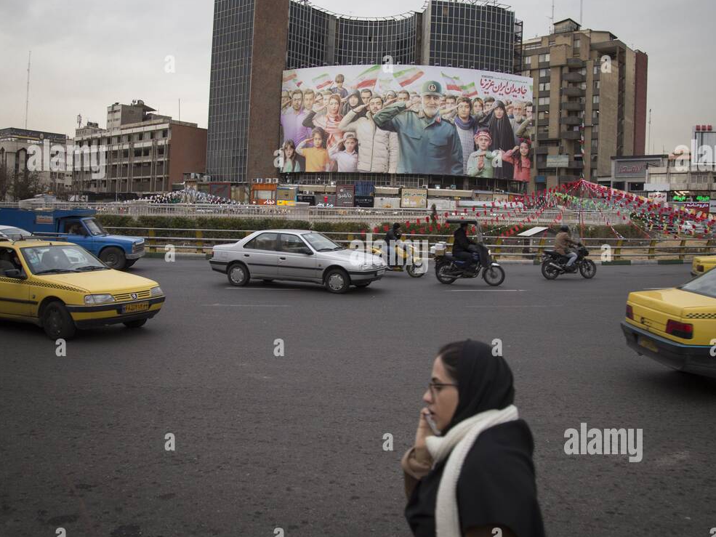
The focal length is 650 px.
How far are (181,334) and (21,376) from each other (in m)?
2.86

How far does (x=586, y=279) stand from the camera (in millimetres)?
19410

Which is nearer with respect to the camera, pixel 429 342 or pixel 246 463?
pixel 246 463

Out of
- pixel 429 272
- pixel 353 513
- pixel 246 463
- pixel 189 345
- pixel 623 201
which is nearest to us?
pixel 353 513

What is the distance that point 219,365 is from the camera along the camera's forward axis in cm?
787

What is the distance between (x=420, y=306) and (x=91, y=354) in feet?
21.9

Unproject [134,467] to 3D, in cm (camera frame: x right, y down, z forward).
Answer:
(-158, 141, 466)

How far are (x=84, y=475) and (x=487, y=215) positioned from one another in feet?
116

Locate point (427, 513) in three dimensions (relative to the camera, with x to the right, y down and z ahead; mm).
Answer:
(203, 712, 1872)

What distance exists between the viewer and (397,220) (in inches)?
1479

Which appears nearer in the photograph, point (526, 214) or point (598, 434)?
point (598, 434)

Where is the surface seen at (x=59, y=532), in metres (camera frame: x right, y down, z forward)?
(-1.67, 1.48, 3.70)

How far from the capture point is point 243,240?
17.0 m

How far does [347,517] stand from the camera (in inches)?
153

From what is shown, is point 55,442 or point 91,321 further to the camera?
point 91,321

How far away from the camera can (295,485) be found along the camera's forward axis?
4335mm

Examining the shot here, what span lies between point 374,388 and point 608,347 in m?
4.15

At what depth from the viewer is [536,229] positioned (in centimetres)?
3075

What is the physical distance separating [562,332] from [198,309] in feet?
21.8

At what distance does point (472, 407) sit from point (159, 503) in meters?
2.89

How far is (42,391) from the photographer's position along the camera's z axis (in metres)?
6.68

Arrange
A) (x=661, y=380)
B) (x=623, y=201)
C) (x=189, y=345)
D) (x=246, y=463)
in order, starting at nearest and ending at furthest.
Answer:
(x=246, y=463) → (x=661, y=380) → (x=189, y=345) → (x=623, y=201)

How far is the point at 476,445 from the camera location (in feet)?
5.93
